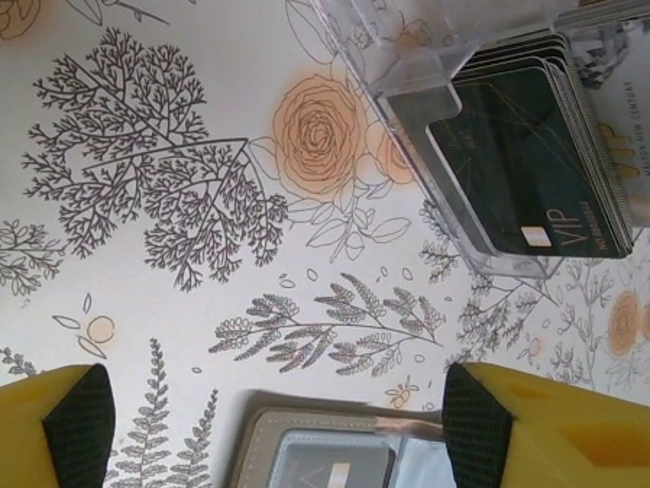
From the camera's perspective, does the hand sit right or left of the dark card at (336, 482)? left
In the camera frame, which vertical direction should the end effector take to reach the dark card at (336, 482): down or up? down
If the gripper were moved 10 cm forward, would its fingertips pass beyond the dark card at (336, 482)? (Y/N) Y.
